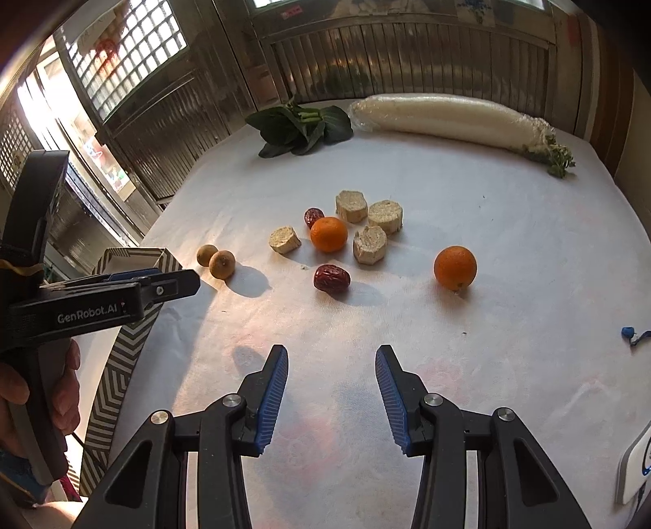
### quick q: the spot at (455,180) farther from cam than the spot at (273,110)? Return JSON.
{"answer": false}

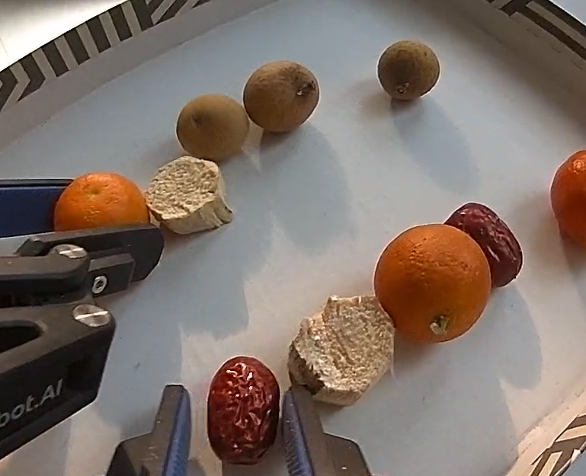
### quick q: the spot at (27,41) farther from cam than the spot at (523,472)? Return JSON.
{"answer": true}

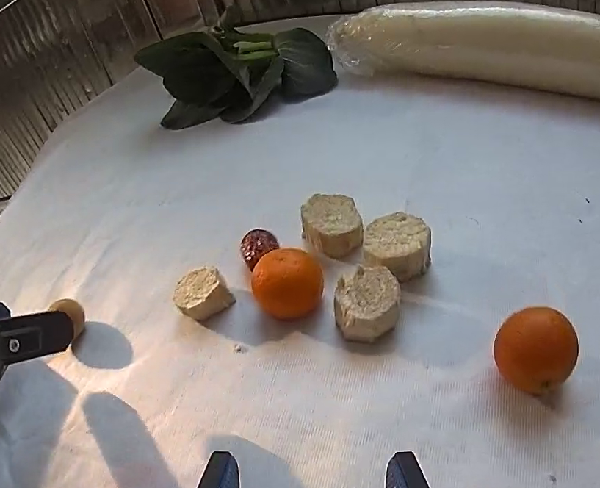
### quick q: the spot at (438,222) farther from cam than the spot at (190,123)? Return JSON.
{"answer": false}

